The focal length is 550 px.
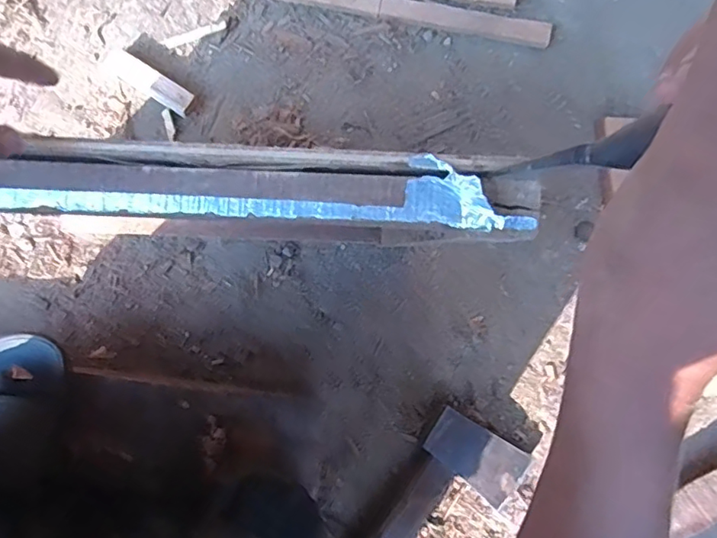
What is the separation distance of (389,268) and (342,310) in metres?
0.07

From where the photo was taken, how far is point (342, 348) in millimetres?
627

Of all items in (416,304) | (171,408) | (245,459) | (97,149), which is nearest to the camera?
(97,149)

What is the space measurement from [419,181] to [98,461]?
1.486 feet

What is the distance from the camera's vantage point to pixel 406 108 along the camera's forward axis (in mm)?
711

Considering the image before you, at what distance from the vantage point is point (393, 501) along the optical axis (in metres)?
0.56

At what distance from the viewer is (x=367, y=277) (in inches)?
25.40

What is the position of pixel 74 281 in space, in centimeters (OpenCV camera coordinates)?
(-33.6, 1.6, 61.3)

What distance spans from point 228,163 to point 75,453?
1.316ft

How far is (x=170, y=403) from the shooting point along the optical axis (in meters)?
0.56

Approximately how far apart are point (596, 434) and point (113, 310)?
1.845ft

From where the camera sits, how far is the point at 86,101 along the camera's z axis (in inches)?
26.89

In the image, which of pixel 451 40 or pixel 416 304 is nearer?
pixel 416 304

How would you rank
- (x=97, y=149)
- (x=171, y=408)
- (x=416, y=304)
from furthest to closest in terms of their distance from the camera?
(x=416, y=304)
(x=171, y=408)
(x=97, y=149)

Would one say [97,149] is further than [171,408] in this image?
No

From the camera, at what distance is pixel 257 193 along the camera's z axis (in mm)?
294

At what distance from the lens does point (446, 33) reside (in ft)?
2.40

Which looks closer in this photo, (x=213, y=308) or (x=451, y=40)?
(x=213, y=308)

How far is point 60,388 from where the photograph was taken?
0.51 metres

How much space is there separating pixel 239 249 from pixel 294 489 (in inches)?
11.02

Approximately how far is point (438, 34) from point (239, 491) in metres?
0.60

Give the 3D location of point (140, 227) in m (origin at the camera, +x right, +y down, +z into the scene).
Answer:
(-0.248, -0.046, 0.601)

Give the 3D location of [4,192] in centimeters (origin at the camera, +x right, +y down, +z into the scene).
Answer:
(-19.4, -4.2, 28.2)
